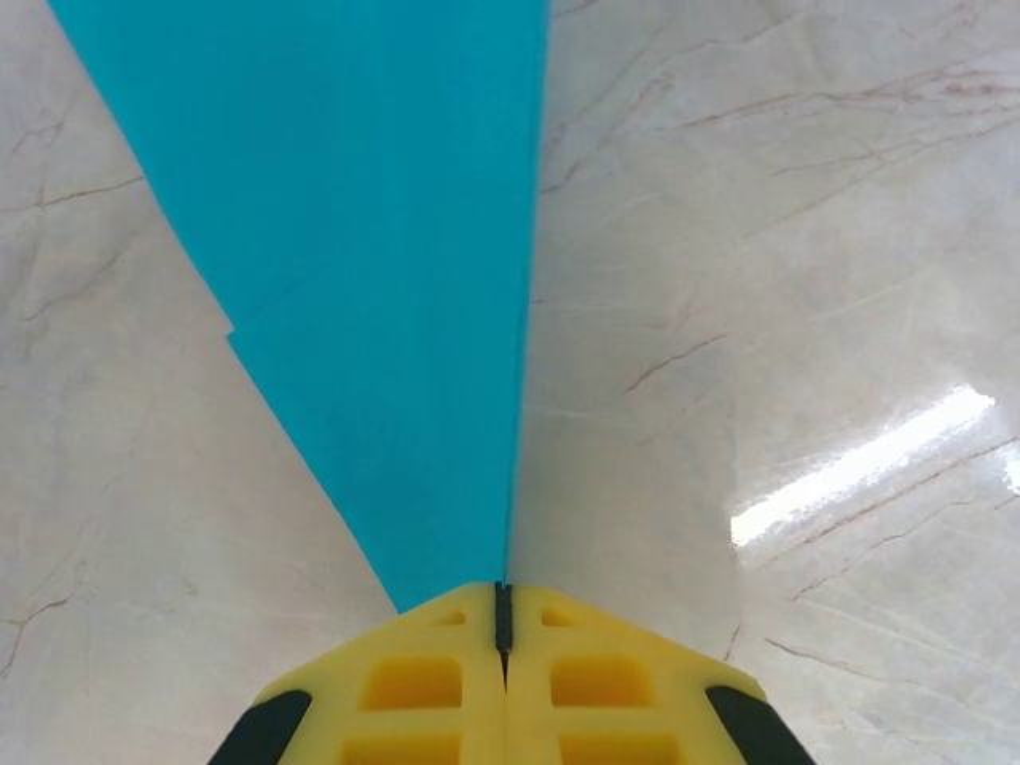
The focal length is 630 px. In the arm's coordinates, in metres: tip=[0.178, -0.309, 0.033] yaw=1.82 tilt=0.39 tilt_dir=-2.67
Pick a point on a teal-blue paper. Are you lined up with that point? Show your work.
Teal-blue paper: pixel (338, 152)
Where the gripper would land: (514, 577)
Gap right in the image ~ -0.029 m
Gap up in the image ~ 0.074 m
Image right, in the arm's axes = (cos(yaw), sin(yaw)) = (cos(1.82), sin(1.82)) = (-0.247, 0.969)
Image up, in the arm's axes = (-sin(yaw), cos(yaw)) = (-0.969, -0.247)
Move = gap right * image right + gap up * image up = -0.029 * (-0.247, 0.969) + 0.074 * (-0.969, -0.247) = (-0.065, -0.046) m
Goal = tip + move = (0.178, -0.309) + (-0.065, -0.046) = (0.113, -0.355) m
Distance to move = sqrt((-0.065)**2 + (-0.046)**2) = 0.080 m
Lined up (within 0.02 m)? 0.080 >= 0.02, so no
